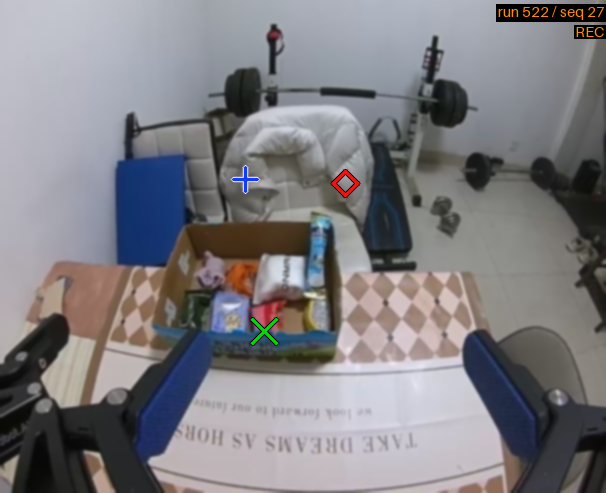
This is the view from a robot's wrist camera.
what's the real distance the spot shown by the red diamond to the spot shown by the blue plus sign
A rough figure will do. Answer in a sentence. Measured in 3D, the distance from the spot shown by the red diamond to the spot shown by the blue plus sign is 37 centimetres.
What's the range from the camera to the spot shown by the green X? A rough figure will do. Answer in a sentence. From the lens, the spot shown by the green X is about 45 centimetres away.
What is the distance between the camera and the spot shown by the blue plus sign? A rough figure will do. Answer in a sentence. From the lens, the spot shown by the blue plus sign is about 109 centimetres away.
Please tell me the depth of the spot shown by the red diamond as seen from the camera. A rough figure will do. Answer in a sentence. The spot shown by the red diamond is at a depth of 112 centimetres.
